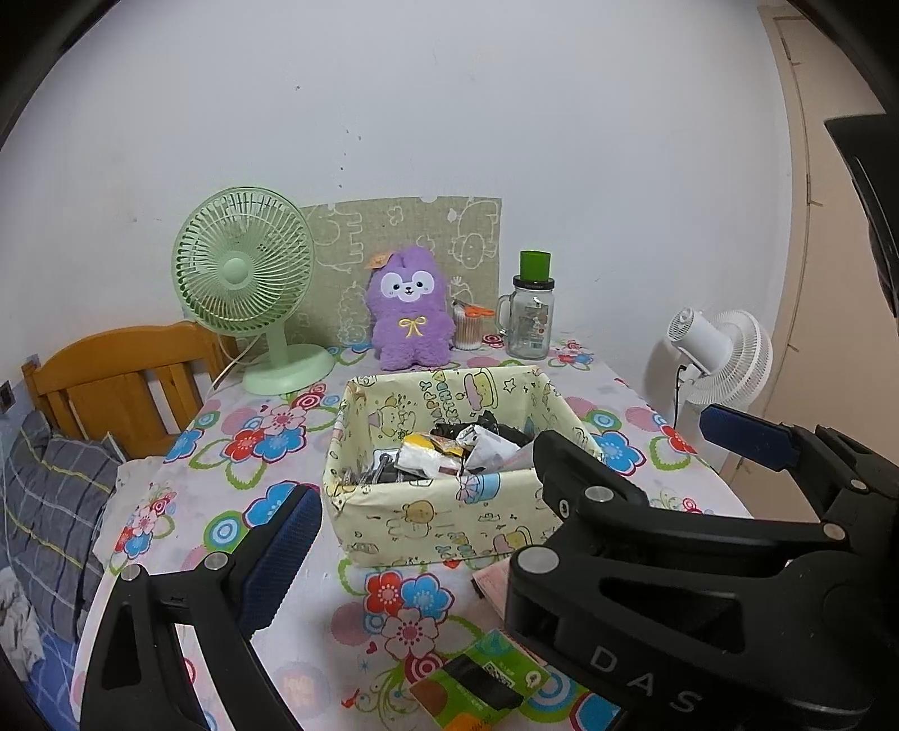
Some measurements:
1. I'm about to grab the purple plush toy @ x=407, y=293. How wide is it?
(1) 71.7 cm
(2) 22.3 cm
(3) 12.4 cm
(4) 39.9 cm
3
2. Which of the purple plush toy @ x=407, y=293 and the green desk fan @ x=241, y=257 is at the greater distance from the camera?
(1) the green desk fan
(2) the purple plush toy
2
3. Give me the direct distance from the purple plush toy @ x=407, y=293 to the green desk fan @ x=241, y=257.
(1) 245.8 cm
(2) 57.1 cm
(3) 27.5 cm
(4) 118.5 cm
3
